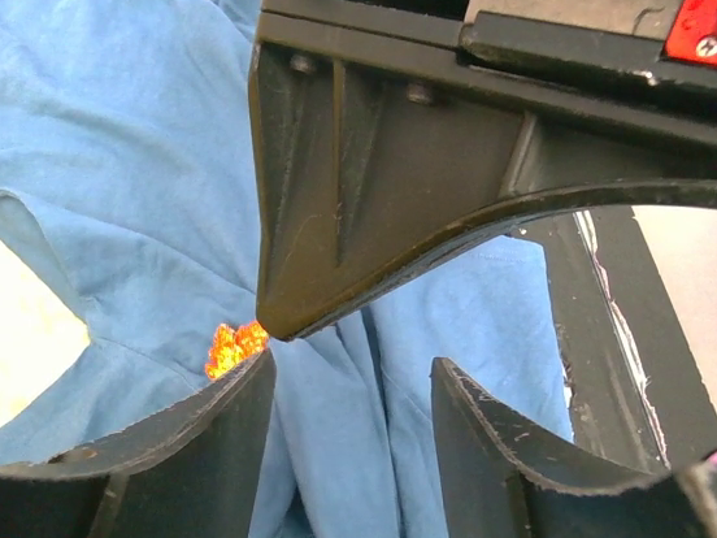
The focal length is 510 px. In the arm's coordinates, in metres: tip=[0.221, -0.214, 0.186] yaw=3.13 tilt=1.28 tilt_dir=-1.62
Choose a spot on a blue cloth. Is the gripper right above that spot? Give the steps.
Blue cloth: pixel (107, 159)
Going straight down, the gripper lands at: (326, 431)
Error right in the picture ≈ -0.158 m
Error up in the picture ≈ 0.185 m
Picture right, in the arm's axes = (cos(yaw), sin(yaw)) = (cos(3.13), sin(3.13)) = (-1.000, 0.012)
Picture up, in the arm's axes = (-sin(yaw), cos(yaw)) = (-0.012, -1.000)
Move = error right × picture right + error up × picture up = -0.158 × (-1.000, 0.012) + 0.185 × (-0.012, -1.000) = (0.156, -0.187) m
New position = tip + move = (0.221, -0.214) + (0.156, -0.187) = (0.377, -0.401) m
Length of the move = √(0.156² + (-0.187)²) = 0.244 m
Lined up (within 0.02 m)? 0.244 ≥ 0.02, so no
